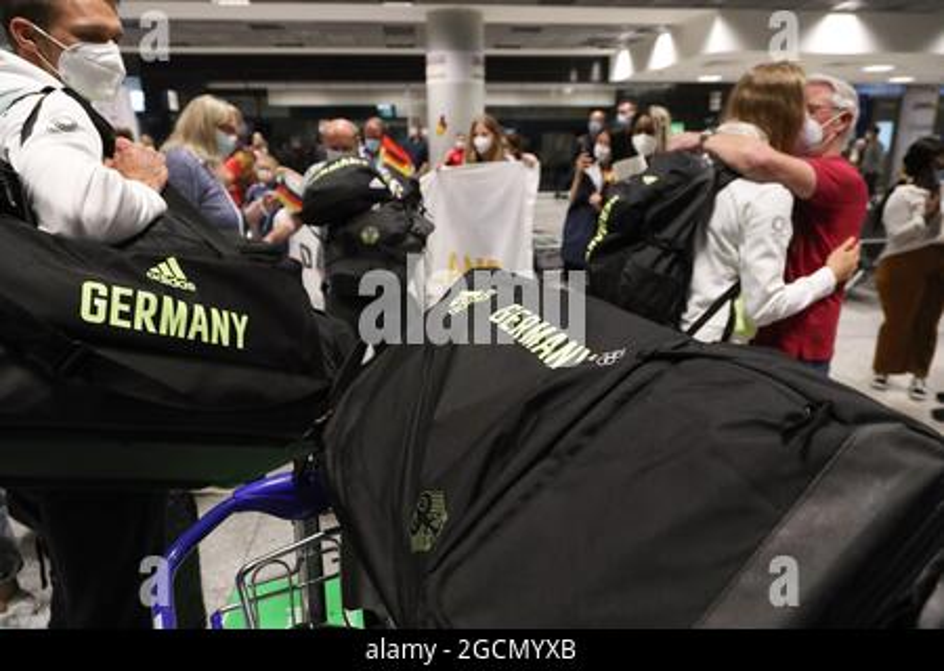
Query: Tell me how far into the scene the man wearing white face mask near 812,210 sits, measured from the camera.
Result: About 2.8m.
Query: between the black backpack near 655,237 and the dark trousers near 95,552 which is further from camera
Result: The black backpack.
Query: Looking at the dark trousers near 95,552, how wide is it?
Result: About 0.3m.
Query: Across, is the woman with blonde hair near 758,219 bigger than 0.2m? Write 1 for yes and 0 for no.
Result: 1
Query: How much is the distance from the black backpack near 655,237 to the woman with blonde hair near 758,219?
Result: About 0.3m.
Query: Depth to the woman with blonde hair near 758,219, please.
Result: About 2.6m.
